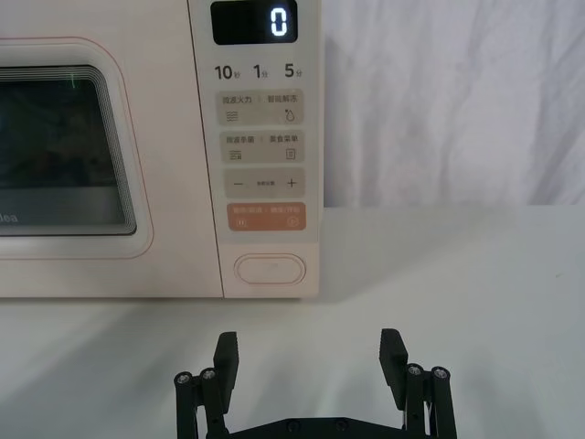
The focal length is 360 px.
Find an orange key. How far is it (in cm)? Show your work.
Pixel: (265, 216)
Edge pixels: (228, 216), (305, 216)
Size in the image = 305 - 228 = 77 px
Physical size ~ 5.9 cm
Distance = focal length * physical size / size in the image = 360 * 5.9 / 77 = 27.6 cm
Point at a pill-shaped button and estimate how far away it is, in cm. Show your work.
Pixel: (270, 271)
Edge pixels: (234, 269), (305, 269)
Size in the image = 305 - 234 = 71 px
Physical size ~ 5.8 cm
Distance = focal length * physical size / size in the image = 360 * 5.8 / 71 = 29.4 cm
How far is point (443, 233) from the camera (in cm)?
44.0
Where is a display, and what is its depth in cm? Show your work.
Pixel: (254, 21)
Edge pixels: (212, 23), (296, 20)
Size in the image = sqrt((296 - 212)**2 + (23 - 20)**2) = 84 px
Physical size ~ 5.2 cm
Distance = focal length * physical size / size in the image = 360 * 5.2 / 84 = 22.3 cm
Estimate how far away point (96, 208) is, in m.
0.283
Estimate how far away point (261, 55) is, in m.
0.228
